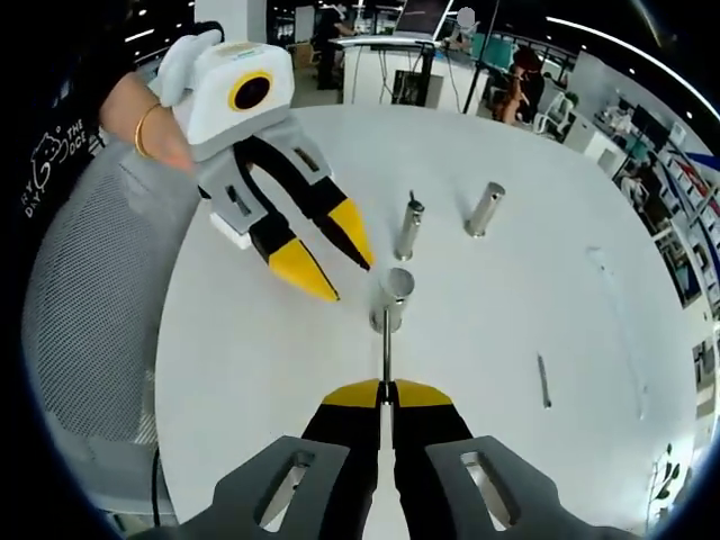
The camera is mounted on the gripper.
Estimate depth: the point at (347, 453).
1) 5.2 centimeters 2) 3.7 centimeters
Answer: 1
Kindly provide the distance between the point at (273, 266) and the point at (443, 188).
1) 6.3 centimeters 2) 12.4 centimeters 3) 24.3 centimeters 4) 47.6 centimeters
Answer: 3
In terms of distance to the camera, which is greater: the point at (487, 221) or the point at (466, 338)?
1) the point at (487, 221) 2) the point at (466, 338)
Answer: 1
